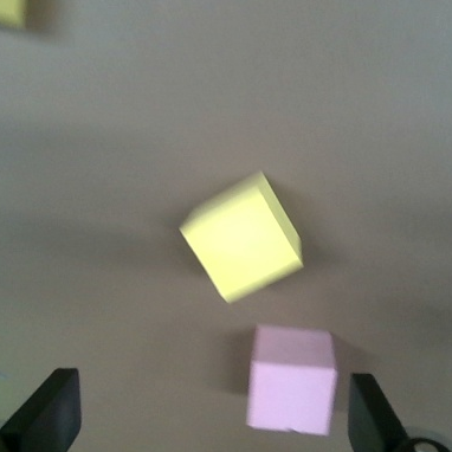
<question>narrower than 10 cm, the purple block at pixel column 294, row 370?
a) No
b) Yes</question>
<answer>b</answer>
